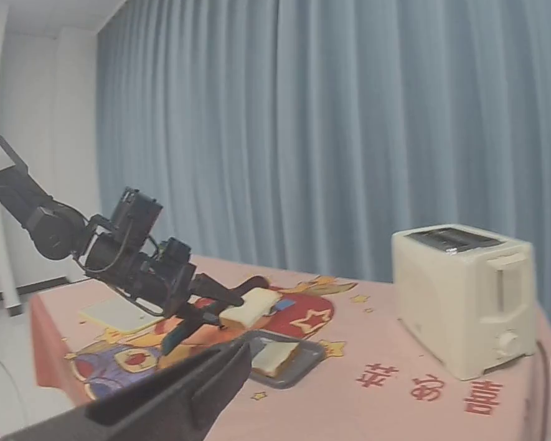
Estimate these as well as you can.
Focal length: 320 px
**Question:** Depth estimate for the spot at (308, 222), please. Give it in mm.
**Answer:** ~1552 millimetres

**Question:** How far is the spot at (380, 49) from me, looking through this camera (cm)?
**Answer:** ~114.2 centimetres

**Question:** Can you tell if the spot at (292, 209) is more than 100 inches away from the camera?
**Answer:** No

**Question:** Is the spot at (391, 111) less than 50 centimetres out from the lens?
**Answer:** No

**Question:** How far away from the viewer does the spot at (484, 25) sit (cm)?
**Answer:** ~83.1 centimetres

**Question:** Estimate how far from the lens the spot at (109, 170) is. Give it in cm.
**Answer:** ~361.0 centimetres

